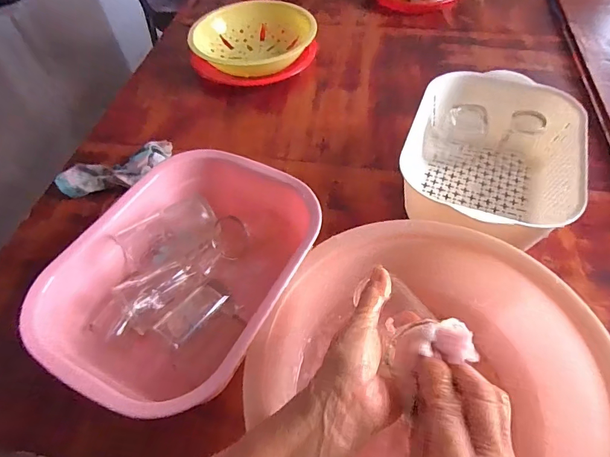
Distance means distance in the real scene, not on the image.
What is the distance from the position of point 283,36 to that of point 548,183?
2.082 feet

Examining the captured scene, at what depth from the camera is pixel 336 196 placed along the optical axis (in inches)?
24.48

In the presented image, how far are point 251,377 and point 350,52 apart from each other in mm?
738

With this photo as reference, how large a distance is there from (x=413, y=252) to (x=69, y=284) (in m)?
0.41

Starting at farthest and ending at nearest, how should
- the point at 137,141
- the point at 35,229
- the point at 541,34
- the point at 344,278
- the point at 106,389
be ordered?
the point at 541,34 → the point at 137,141 → the point at 35,229 → the point at 344,278 → the point at 106,389

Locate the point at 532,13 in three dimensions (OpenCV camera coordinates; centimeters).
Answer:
(51.6, -48.8, 89.7)

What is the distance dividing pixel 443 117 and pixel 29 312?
0.62 metres

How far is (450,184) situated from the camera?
2.033 ft

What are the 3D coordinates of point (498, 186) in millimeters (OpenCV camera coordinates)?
(300, -65, 615)

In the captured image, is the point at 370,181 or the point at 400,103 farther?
the point at 400,103

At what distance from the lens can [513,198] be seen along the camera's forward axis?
0.60 metres

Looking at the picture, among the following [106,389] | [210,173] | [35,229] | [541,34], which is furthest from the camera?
[541,34]

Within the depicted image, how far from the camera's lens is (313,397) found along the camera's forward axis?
0.886 ft

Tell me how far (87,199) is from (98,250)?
23.7cm

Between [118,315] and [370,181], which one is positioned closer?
[118,315]

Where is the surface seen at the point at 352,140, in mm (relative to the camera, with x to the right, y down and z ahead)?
(83, -155, 694)

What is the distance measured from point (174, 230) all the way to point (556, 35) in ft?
2.89

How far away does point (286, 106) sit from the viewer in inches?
29.74

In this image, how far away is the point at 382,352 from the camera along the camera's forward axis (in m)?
0.29

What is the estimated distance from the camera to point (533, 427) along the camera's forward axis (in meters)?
0.40

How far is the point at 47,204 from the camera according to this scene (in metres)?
0.64

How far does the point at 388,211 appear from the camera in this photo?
58.8 centimetres

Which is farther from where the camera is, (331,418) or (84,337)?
(84,337)
